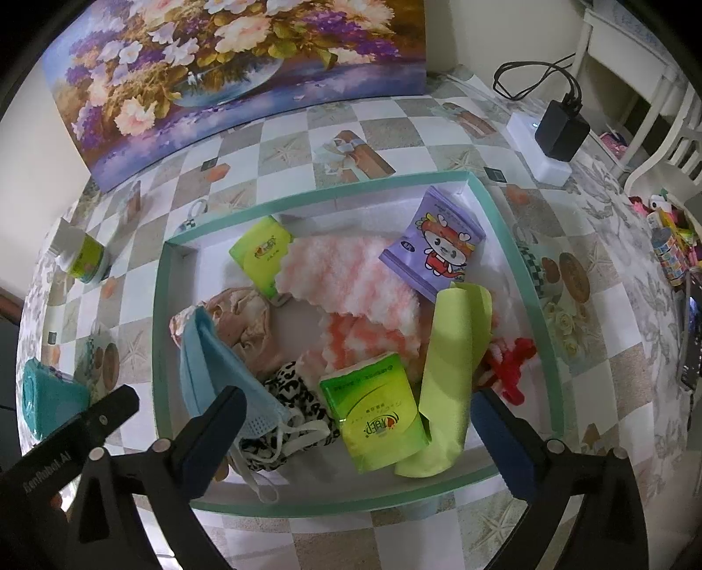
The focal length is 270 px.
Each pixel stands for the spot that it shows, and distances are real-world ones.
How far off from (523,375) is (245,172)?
1.102ft

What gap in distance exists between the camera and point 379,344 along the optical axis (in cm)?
16.3

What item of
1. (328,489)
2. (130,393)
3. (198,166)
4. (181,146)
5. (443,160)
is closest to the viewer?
(130,393)

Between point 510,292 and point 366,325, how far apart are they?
122 millimetres

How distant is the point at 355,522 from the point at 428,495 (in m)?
0.063

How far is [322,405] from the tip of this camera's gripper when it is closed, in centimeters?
4.2

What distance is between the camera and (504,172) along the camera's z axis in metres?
0.239

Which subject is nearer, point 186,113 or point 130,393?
point 130,393

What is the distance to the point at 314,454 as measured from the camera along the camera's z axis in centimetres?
16.8

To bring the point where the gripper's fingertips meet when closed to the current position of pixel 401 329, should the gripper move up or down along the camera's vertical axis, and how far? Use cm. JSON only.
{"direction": "up", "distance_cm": 2.4}

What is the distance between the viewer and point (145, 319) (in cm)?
21.4

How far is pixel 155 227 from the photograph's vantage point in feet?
0.825

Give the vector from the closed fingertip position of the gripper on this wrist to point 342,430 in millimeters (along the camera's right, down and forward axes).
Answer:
(-8, 31, 9)

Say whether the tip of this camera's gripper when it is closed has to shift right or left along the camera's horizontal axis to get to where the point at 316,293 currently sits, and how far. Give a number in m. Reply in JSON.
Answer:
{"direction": "left", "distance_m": 0.025}

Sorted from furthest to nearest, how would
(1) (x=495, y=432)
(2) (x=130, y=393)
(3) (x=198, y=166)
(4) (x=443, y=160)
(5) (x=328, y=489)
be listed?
(3) (x=198, y=166), (4) (x=443, y=160), (5) (x=328, y=489), (2) (x=130, y=393), (1) (x=495, y=432)

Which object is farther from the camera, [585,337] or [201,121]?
[201,121]

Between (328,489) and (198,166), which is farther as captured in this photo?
(198,166)

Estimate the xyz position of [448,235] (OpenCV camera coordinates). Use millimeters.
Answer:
(63, -50, 172)

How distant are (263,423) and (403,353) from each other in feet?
0.297

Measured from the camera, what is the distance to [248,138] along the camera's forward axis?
0.283 metres

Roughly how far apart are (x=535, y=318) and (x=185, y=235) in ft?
0.985

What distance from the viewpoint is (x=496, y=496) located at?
14.7 centimetres

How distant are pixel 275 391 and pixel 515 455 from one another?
13.9 cm

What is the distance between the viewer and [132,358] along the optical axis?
0.201 meters

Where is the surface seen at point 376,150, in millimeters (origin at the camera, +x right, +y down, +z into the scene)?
(22, -169, 252)

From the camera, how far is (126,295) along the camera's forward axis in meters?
0.225

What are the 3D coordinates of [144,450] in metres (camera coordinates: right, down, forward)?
(-0.202, 0.135, 0.171)
